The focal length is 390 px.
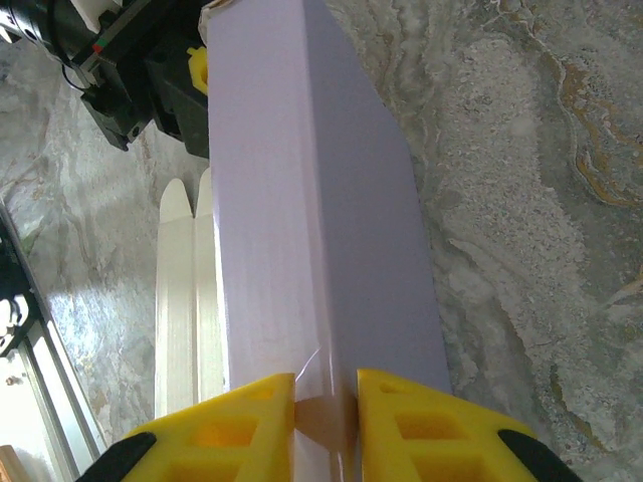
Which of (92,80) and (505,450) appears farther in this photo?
(92,80)

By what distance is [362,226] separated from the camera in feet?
0.418

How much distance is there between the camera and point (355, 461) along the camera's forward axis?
86 mm

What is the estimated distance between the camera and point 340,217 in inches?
4.37

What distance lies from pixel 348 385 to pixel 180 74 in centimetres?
14.7

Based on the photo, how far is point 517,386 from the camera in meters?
0.193

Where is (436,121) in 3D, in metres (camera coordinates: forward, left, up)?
(0.241, -0.070, 0.074)

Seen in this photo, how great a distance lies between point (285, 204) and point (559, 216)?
6.37 inches

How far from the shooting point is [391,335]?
0.132 metres

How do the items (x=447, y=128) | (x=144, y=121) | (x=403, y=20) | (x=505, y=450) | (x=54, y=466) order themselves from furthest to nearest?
(x=54, y=466), (x=403, y=20), (x=447, y=128), (x=144, y=121), (x=505, y=450)

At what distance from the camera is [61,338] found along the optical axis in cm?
37.6

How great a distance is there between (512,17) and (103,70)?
8.88 inches

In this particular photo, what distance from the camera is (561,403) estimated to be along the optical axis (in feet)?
0.603

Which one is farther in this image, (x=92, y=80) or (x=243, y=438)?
(x=92, y=80)

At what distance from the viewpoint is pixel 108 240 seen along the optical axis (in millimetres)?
371

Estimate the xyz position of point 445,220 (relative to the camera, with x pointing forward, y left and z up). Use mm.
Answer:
(226, -71, 12)

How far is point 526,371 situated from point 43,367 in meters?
0.424
